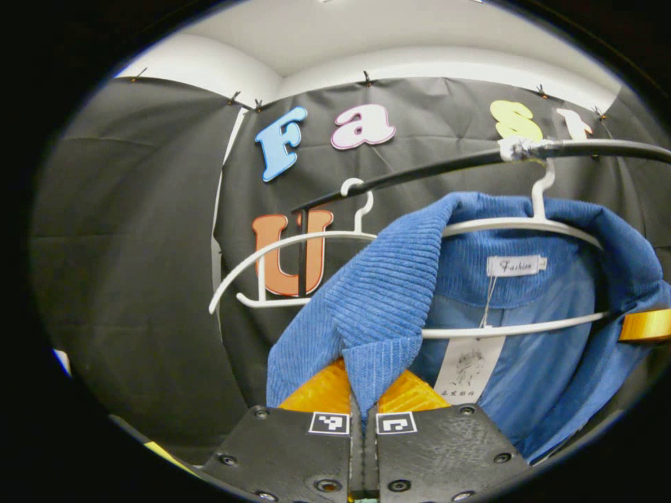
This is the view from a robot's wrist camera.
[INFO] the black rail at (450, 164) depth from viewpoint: 17.4 centimetres
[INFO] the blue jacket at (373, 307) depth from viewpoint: 11.0 centimetres
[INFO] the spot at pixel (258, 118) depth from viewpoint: 77.8 centimetres
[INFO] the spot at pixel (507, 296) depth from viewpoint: 12.0 centimetres
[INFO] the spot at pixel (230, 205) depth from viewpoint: 76.0 centimetres
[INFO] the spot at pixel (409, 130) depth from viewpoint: 56.5 centimetres
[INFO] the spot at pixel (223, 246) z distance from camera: 76.5 centimetres
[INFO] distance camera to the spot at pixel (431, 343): 14.7 centimetres
